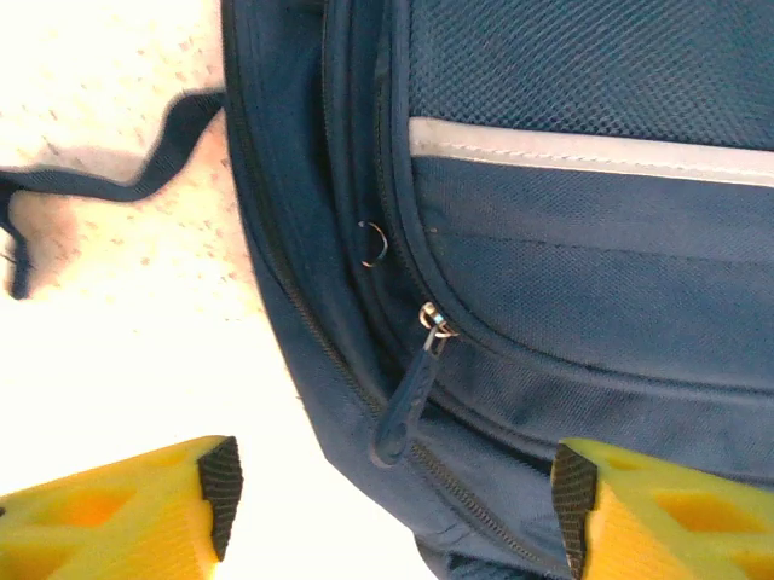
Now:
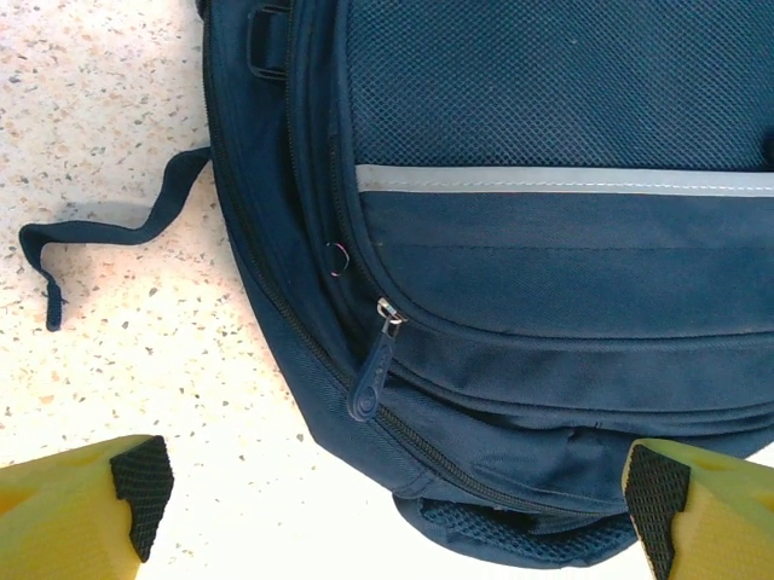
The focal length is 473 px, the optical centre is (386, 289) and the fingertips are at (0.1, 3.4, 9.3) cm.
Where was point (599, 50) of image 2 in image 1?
out of view
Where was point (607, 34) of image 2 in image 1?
out of view
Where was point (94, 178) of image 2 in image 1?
[84, 117]
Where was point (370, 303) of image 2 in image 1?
[410, 307]
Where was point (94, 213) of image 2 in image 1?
[80, 160]
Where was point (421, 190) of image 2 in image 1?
[496, 160]
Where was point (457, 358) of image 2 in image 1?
[515, 386]
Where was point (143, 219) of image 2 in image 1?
[138, 172]
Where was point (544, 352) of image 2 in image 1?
[633, 393]
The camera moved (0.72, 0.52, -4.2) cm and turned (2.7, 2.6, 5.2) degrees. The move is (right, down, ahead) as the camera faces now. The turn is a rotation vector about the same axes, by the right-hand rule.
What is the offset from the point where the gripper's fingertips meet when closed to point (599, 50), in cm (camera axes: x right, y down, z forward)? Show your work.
In image 1: out of view, so can't triangulate
Depth by eye ~ 17.7 cm
Right of the camera ~ 8.1 cm
Down from the camera ~ -9.1 cm
Offset = (right, down, depth) - fingertips = (8.1, -9.1, 17.7) - (0.1, 3.4, 9.3) = (8.0, -12.5, 8.4) cm
Between the fingers? no
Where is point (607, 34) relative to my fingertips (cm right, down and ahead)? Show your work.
In image 1: out of view, so can't triangulate
Depth by eye ~ 17.9 cm
Right of the camera ~ 8.5 cm
Down from the camera ~ -9.8 cm
Offset = (right, down, depth) - fingertips = (8.5, -9.8, 17.9) - (0.1, 3.4, 9.3) = (8.4, -13.2, 8.6) cm
Between the fingers? no
